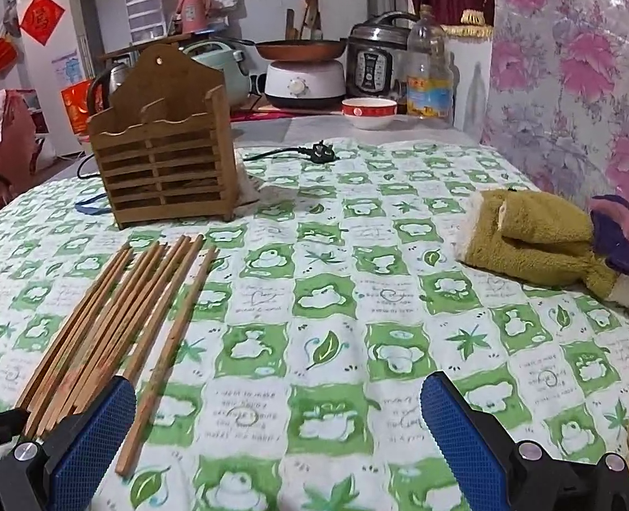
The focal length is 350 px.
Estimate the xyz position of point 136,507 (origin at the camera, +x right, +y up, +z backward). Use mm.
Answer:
(-81, -118, -116)

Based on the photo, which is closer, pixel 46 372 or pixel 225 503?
pixel 225 503

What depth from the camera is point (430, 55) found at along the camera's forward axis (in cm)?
68.3

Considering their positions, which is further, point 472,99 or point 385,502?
point 472,99

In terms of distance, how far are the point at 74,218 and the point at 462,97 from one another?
945 mm

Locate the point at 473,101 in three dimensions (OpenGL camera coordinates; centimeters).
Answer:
(42.1, 40.6, -78.3)

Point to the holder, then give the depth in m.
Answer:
(166,154), 0.322 m

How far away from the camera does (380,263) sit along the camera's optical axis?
11.04 inches

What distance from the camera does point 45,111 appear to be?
6.346ft

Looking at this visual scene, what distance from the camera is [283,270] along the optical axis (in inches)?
10.87

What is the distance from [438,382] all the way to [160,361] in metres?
0.17

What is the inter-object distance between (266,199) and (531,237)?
0.28 metres

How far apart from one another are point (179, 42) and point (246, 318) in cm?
215.7

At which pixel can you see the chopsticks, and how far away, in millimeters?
[121,330], 218 millimeters

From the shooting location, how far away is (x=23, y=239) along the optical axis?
1.172 feet

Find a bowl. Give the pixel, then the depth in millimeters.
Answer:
(370, 112), 675 millimeters

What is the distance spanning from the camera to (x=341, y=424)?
0.16 metres

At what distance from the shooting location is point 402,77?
0.81 metres

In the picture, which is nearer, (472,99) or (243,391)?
(243,391)

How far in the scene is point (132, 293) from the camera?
0.832 ft
